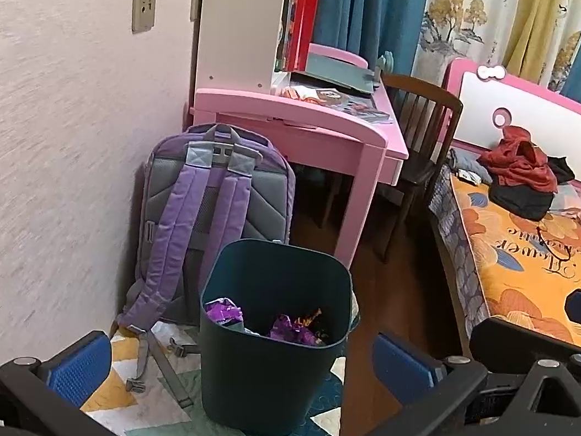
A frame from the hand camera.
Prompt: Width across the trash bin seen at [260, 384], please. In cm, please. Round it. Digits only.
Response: 20

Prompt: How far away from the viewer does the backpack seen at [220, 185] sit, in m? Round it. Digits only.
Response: 0.79

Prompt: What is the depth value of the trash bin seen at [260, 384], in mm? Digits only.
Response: 601

